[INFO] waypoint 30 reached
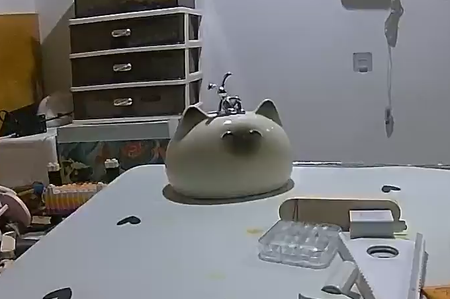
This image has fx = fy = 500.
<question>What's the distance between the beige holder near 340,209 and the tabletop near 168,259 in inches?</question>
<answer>roughly 7.8 inches</answer>
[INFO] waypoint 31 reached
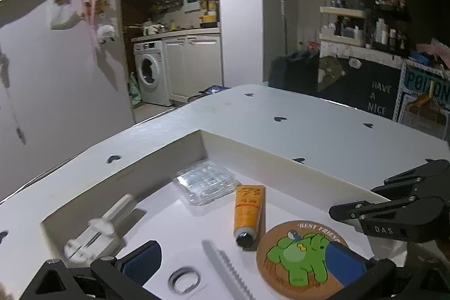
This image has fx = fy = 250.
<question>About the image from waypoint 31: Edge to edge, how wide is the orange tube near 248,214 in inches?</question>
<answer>roughly 1.1 inches</answer>
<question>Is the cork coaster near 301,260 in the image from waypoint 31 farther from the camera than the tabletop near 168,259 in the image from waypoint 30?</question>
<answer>no</answer>
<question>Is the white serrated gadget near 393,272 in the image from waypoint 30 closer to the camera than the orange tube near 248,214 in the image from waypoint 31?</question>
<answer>no</answer>
